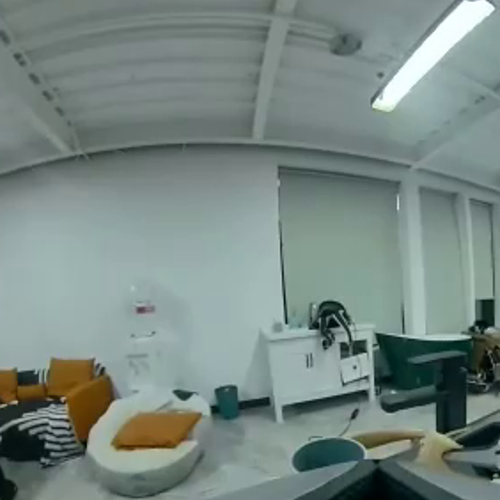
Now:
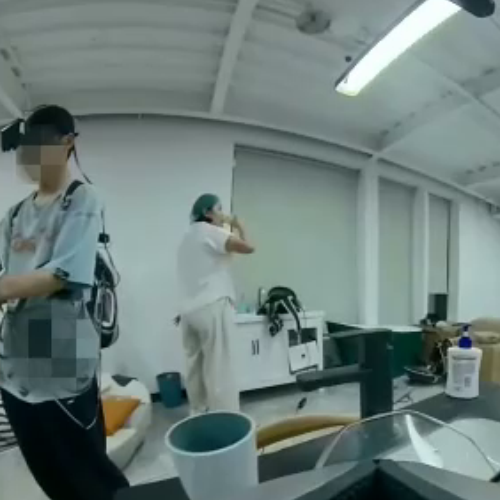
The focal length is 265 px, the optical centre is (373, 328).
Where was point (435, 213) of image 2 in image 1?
[477, 218]
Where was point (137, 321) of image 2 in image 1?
[193, 338]
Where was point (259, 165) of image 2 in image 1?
[302, 184]
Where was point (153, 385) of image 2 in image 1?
[212, 398]
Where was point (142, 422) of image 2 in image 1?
[203, 434]
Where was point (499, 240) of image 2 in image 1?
out of view
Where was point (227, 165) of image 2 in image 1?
[272, 187]
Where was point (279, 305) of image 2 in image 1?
[330, 320]
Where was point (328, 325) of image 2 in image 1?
[378, 336]
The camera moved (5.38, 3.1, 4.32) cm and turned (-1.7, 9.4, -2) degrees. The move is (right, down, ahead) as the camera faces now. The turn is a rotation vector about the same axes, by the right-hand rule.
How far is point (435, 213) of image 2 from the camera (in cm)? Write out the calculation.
Same point in image 1: (477, 218)
Lens distortion: too large to triangulate
Estimated depth ≈ 406.6 cm
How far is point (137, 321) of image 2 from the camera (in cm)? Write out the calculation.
Same point in image 1: (193, 338)
Lens distortion: too large to triangulate
Estimated depth ≈ 192.4 cm
